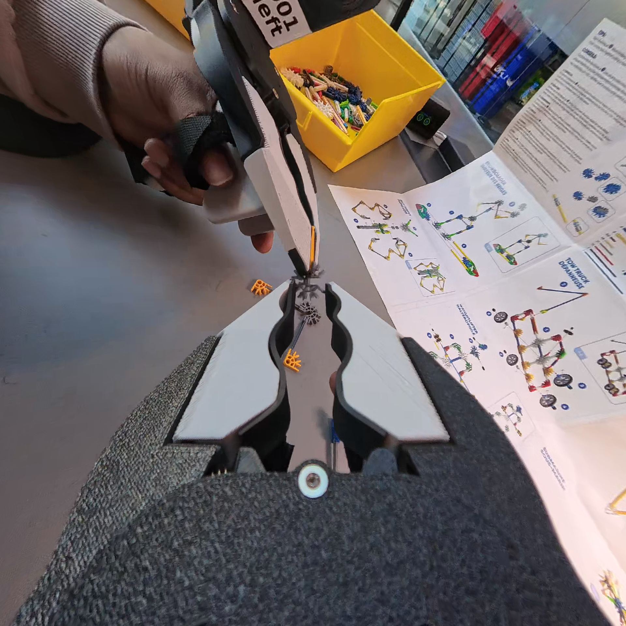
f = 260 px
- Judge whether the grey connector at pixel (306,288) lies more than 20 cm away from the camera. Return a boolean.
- false
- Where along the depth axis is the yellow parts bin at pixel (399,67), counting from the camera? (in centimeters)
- about 46.1 cm
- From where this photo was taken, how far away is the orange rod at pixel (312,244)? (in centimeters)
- about 15.2 cm
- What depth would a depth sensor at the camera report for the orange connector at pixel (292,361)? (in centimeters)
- about 21.4 cm
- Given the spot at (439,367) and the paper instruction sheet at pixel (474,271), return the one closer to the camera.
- the spot at (439,367)
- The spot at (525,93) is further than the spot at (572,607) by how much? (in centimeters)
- about 376.0 cm
